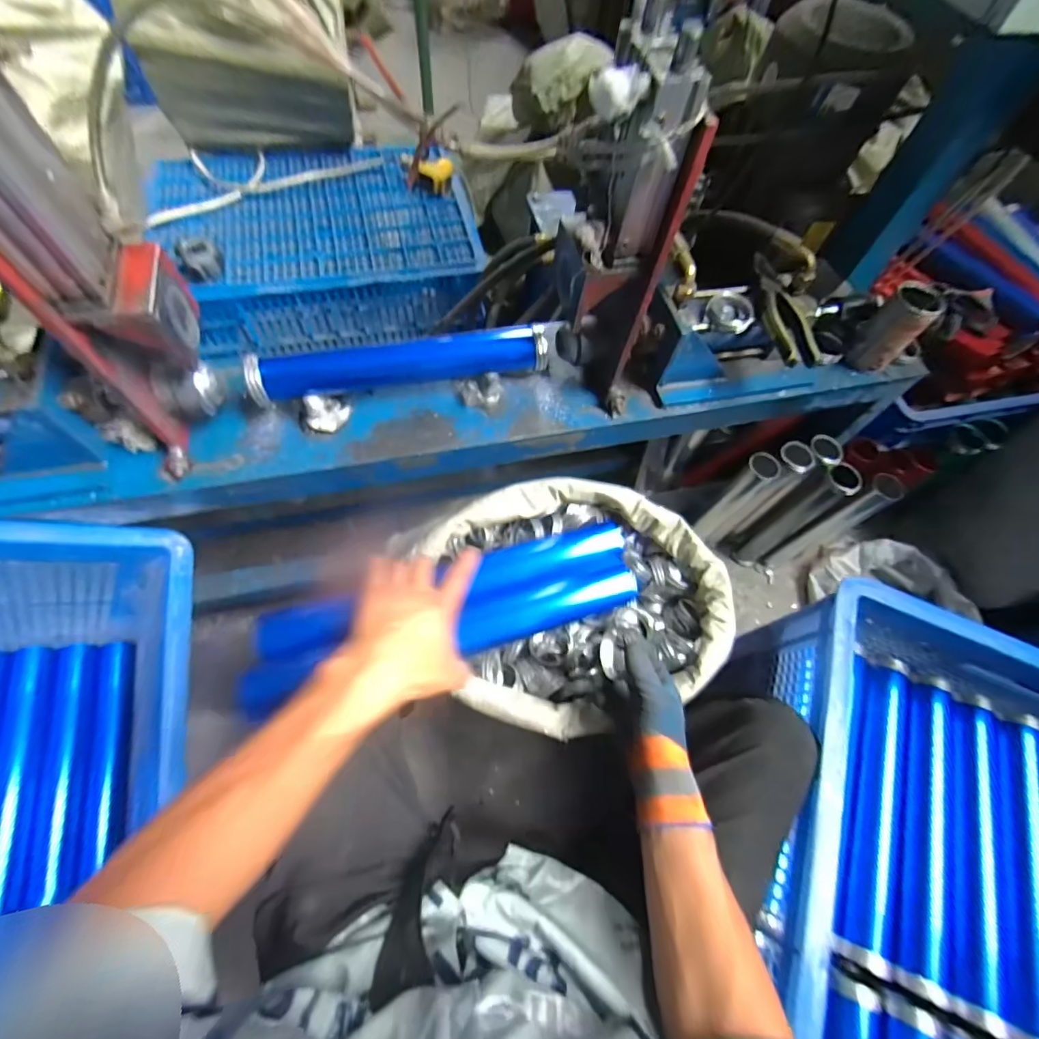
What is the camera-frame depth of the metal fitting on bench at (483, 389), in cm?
59.8
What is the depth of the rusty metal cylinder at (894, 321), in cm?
64.6
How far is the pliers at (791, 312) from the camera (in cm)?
60.4
